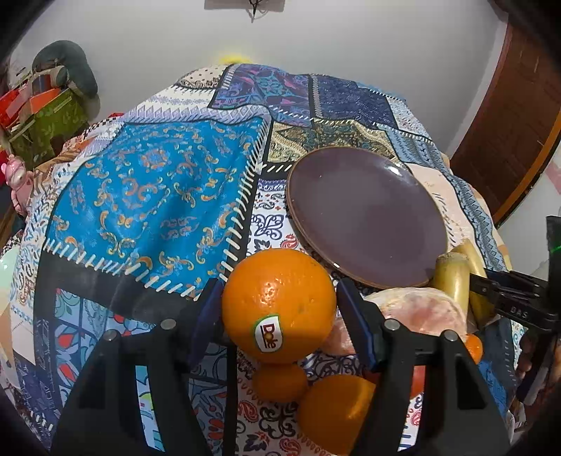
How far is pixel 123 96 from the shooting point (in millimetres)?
858

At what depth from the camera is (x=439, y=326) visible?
4.07 inches

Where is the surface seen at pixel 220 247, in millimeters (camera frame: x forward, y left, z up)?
(171, 50, -17)

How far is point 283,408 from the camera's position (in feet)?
0.345

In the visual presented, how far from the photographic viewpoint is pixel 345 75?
1.054 metres

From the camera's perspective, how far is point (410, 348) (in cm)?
5.6

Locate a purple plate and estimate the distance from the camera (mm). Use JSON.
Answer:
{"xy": [364, 218], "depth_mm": 214}

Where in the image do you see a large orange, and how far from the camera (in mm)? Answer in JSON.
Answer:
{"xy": [278, 305], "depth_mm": 92}

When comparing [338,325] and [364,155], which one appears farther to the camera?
[364,155]

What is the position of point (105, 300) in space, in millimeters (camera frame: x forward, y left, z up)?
(109, 126, -53)

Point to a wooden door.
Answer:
(518, 116)

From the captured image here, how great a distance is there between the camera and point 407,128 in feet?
1.372

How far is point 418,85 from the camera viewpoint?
1.094m

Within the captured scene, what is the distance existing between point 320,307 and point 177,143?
224mm

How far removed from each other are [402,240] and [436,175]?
0.704 feet

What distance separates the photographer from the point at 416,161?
13.51 inches

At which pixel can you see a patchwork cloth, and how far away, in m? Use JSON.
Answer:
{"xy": [157, 196], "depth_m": 0.174}

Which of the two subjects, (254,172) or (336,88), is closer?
(254,172)

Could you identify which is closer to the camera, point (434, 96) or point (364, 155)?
point (364, 155)

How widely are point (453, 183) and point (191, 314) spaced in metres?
0.434

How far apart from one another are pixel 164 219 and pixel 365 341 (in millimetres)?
165

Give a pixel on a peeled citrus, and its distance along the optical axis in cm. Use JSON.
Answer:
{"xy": [417, 309], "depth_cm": 12.0}
